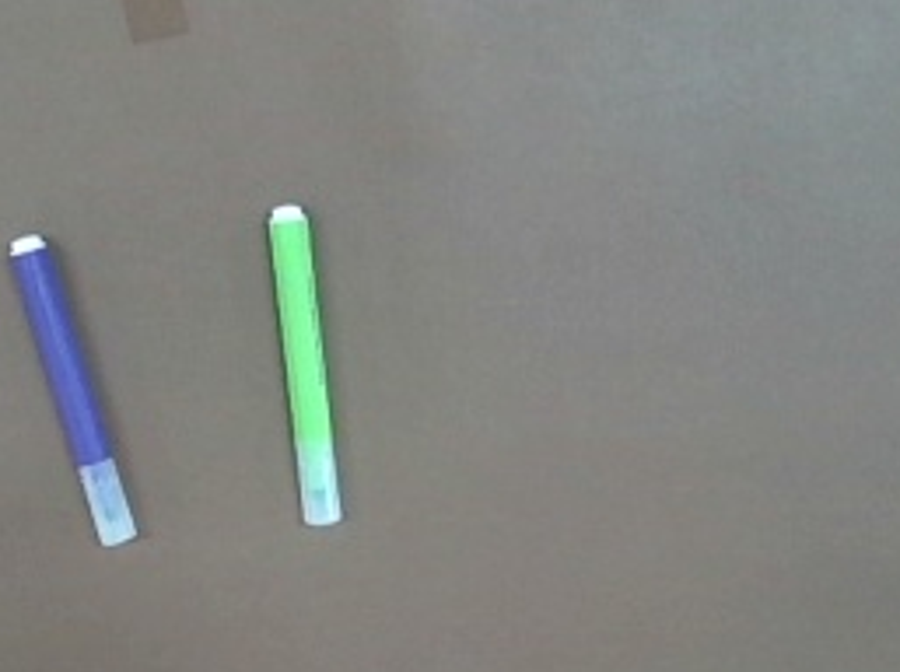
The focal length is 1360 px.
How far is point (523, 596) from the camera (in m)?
0.580
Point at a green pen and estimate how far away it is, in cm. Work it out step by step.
Location: (285, 232)
Edges: (286, 204), (323, 524)
Apparent size = √((323 - 286)² + (524 - 204)²) = 322 px
Actual size ≈ 13.4 cm
Distance = focal length · actual size / apparent size = 1360 · 13.4 / 322 = 56.6 cm
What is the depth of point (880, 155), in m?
0.552
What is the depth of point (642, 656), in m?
0.584
